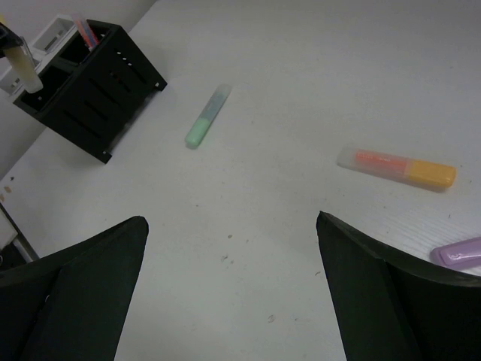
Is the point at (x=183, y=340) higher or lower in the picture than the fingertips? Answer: lower
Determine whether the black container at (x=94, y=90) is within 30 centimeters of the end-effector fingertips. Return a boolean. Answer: false
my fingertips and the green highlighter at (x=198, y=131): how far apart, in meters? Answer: 0.324
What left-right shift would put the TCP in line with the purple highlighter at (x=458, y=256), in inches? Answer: 8.0 to the right
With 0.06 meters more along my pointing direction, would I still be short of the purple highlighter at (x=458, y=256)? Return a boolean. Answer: false
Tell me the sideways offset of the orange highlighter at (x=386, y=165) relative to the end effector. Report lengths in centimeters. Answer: 16.7 to the right
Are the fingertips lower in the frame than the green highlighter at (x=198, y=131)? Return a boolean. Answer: true
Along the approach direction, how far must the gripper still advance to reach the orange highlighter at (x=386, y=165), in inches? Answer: 5.6
